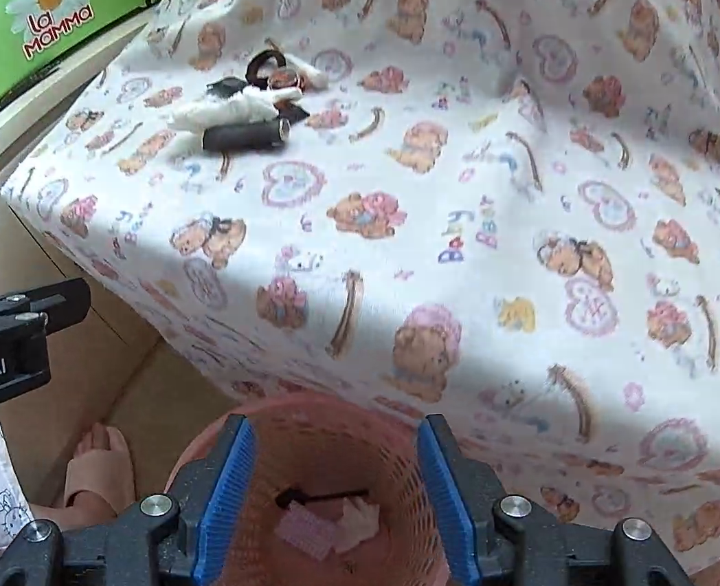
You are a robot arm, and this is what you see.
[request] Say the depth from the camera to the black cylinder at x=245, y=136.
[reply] about 21.5 centimetres
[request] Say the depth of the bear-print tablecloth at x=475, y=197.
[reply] about 18.0 centimetres
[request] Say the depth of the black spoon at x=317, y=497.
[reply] about 48.8 centimetres
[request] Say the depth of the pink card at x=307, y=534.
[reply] about 45.4 centimetres
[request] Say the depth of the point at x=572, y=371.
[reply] about 13.7 centimetres
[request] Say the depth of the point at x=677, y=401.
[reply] about 12.6 centimetres
